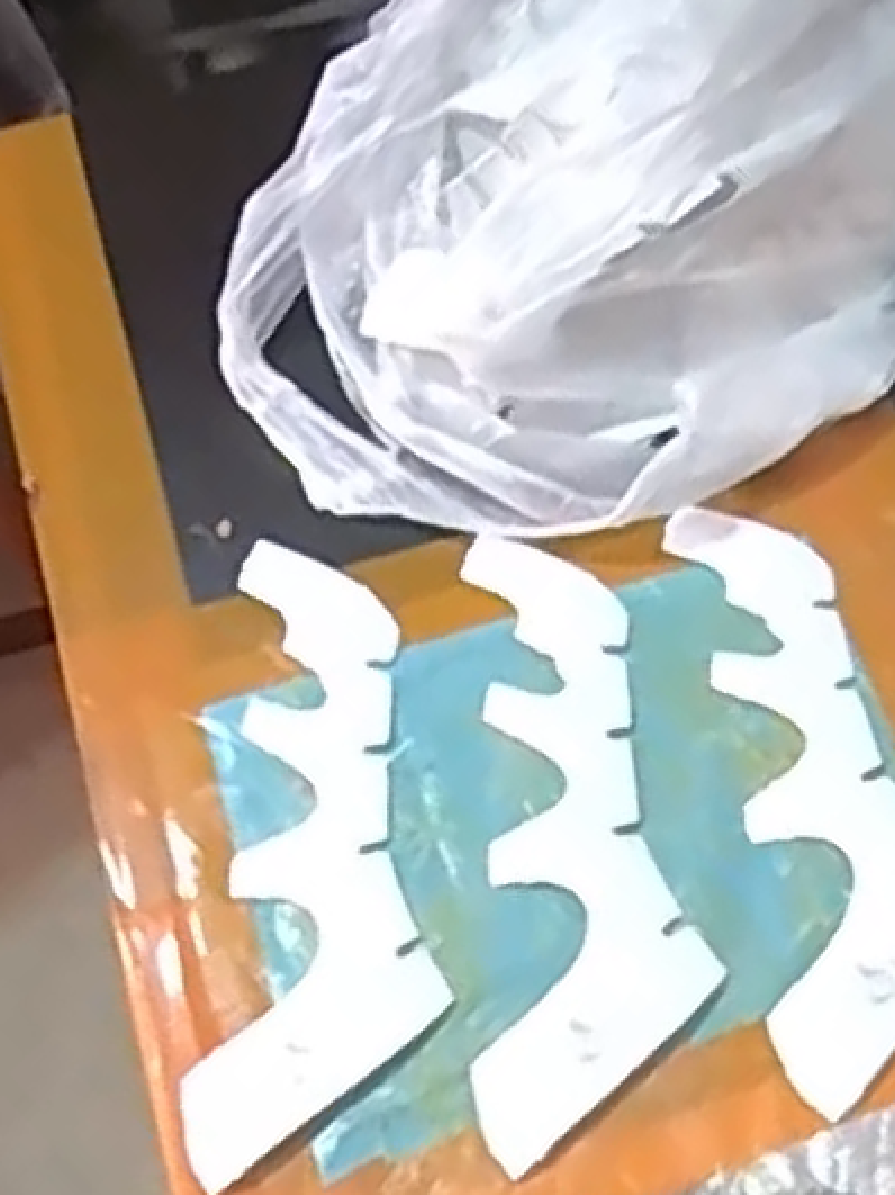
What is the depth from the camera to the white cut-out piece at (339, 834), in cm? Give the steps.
Edges: (290, 548), (213, 1194)
True size parallel to the image plane ≈ 23.0 cm
Size in the image = √((290 - 213)² + (1194 - 548)²) = 651 px
Focal length ≈ 1560 px
Distance = focal length × true size / size in the image = 1560 × 23.0 / 651 = 55.1 cm
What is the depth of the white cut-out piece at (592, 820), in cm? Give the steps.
Edges: (512, 543), (520, 1180)
True size parallel to the image plane ≈ 22.5 cm
Size in the image = √((520 - 512)² + (1180 - 543)²) = 637 px
Distance = focal length × true size / size in the image = 1560 × 22.5 / 637 = 55.1 cm
